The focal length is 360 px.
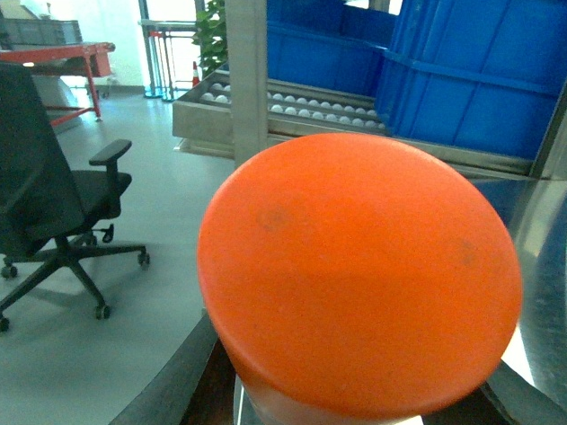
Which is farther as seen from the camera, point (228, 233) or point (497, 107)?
point (497, 107)

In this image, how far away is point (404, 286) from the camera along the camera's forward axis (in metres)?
0.063

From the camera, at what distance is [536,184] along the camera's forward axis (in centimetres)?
72.3

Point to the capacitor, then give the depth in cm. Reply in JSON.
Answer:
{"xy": [356, 277], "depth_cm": 6.4}

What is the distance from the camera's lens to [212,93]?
1038 millimetres

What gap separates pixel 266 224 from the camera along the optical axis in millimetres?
68

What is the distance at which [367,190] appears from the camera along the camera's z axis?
0.231 ft

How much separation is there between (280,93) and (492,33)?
1.978 ft

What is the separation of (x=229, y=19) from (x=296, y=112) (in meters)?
0.384

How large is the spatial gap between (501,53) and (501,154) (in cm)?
21.0

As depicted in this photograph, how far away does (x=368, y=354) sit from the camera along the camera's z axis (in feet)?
0.199

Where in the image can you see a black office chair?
(51, 197)

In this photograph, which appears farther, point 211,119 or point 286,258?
point 211,119

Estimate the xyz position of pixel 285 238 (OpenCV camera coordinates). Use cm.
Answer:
(0.0, 0.5, 6.7)

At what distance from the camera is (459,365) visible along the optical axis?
0.059 meters

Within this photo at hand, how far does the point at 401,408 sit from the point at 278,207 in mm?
40

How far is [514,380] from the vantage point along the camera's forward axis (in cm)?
6.9

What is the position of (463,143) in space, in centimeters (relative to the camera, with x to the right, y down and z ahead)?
(40.2, -15.5, 80.6)

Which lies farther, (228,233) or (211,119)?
(211,119)
